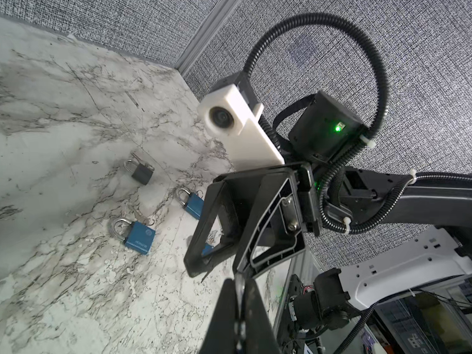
Which way should I jog the tool to line it up with the small padlock at column 138, row 241, left or right?
left
How far forward until the jaws are level with the dark padlock at column 139, row 169? In cm, please. Just the number.
28.0
In this wrist-cam shot, is the dark padlock at column 139, row 169 right of the fingers?
no
The small padlock at column 138, row 241 — how far ahead of the fingertips along the approach axis? In cm, please. Just the number.
16.9
